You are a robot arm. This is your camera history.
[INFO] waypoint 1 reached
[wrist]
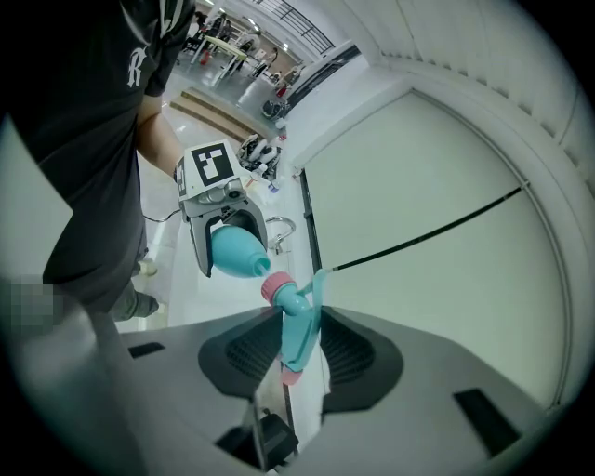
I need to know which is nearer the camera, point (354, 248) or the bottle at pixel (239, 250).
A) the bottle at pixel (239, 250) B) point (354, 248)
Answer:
A
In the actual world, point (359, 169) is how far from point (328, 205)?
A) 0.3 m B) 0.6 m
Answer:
B
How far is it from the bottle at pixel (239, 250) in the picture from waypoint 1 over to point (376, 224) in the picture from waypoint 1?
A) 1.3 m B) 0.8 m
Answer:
A
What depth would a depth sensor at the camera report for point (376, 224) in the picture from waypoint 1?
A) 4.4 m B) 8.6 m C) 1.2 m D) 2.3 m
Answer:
C
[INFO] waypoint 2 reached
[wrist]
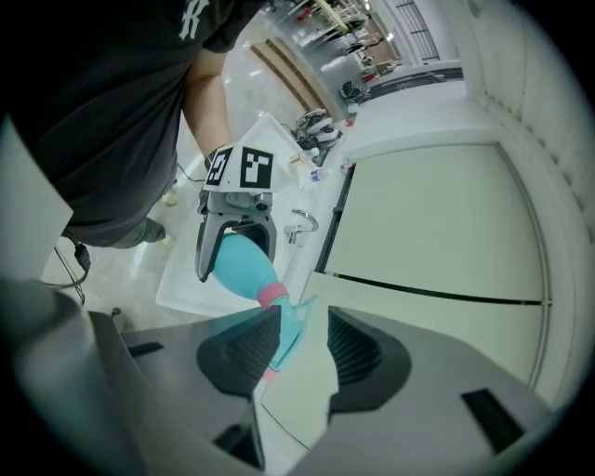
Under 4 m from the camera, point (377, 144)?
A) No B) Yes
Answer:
B
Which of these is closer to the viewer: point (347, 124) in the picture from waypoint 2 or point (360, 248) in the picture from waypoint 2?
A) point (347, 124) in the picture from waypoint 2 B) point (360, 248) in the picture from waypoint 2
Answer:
B
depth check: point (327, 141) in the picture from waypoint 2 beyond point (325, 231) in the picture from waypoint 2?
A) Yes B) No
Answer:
A
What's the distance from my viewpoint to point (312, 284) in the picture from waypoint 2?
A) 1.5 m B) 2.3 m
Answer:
A
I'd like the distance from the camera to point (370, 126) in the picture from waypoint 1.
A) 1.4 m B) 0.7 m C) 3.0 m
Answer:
A
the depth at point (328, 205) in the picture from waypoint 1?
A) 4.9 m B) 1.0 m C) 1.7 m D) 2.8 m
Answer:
C
